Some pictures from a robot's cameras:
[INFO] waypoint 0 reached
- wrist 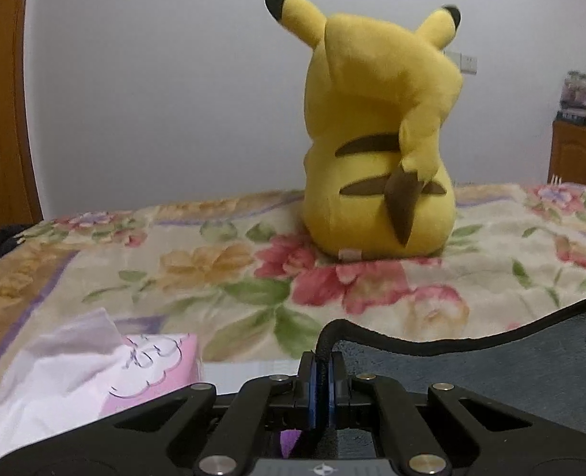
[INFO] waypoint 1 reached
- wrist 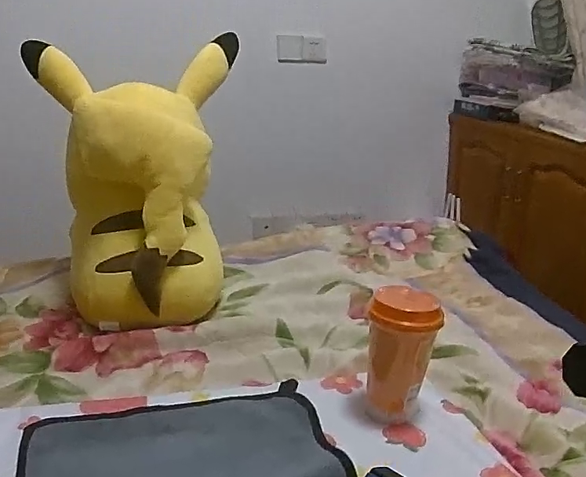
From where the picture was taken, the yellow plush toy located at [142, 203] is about eight hundred eight millimetres away.
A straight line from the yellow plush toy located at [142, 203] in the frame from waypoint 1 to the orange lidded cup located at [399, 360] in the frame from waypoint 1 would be four hundred twenty-eight millimetres long.
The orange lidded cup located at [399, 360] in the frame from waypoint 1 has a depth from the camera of five hundred eighty-seven millimetres.
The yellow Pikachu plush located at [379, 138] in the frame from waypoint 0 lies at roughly four hundred fifty-six millimetres from the camera.
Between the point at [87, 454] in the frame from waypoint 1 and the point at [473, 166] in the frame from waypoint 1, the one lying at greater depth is the point at [473, 166] in the frame from waypoint 1.
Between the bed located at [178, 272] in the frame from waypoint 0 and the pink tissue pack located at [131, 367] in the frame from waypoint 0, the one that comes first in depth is the pink tissue pack.
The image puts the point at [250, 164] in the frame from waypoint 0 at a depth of one thousand four hundred forty-nine millimetres.
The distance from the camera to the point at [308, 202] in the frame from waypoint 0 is five hundred thirty-six millimetres.
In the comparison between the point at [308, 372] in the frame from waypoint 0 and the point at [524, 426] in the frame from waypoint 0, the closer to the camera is the point at [524, 426] in the frame from waypoint 0.
